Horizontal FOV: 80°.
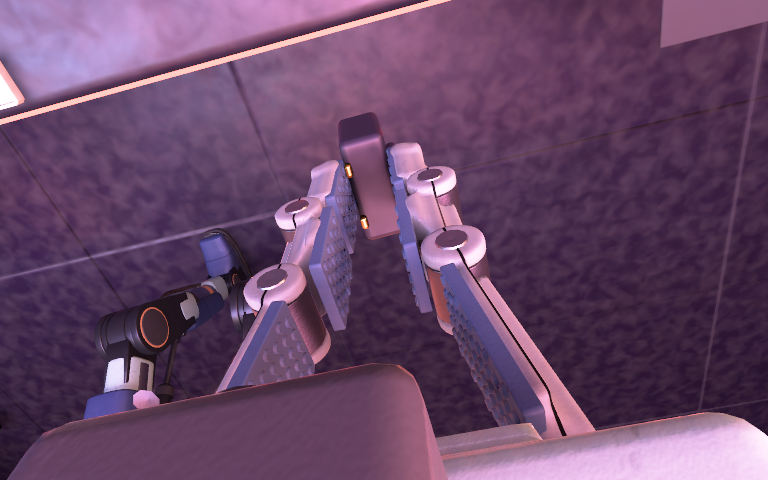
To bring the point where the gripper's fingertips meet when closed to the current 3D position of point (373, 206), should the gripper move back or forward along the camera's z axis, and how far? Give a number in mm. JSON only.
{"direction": "forward", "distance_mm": 19}

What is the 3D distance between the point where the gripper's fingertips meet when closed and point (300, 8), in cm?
24.1

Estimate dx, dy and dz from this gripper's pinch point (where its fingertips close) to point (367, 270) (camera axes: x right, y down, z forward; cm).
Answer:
(-4.5, 10.5, 120.0)

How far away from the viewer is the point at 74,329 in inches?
57.62

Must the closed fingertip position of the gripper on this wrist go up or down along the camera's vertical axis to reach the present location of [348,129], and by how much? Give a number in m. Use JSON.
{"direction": "up", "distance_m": 0.031}

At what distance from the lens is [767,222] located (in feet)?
4.323

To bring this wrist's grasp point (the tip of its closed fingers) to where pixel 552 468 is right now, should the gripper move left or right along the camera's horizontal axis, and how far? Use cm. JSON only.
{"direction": "right", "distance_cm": 2.1}

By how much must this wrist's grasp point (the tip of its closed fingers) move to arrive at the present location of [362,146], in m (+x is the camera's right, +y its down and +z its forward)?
(-0.004, -0.022, 0.005)

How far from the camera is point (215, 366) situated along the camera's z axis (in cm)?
156.3

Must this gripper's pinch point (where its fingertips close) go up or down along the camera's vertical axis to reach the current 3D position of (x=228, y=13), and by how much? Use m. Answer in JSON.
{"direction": "up", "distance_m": 0.155}

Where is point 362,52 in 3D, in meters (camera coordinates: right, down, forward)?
(-0.049, -0.429, 1.055)

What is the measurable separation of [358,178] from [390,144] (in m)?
0.026

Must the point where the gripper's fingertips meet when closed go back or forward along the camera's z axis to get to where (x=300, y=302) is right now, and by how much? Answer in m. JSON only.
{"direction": "back", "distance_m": 0.054}

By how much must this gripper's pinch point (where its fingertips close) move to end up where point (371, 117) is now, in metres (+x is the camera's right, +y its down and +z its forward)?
(-0.001, -0.038, 0.023)

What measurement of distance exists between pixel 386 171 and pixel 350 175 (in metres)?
0.015

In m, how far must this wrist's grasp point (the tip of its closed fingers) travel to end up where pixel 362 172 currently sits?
0.017

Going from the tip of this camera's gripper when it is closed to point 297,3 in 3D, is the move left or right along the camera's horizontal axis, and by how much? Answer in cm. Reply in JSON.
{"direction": "left", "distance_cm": 6.0}

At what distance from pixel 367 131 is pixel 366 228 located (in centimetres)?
4.0

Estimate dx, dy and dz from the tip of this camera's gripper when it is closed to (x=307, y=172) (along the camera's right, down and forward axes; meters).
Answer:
(-0.195, -0.162, 1.033)

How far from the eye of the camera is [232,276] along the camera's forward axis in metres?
1.245
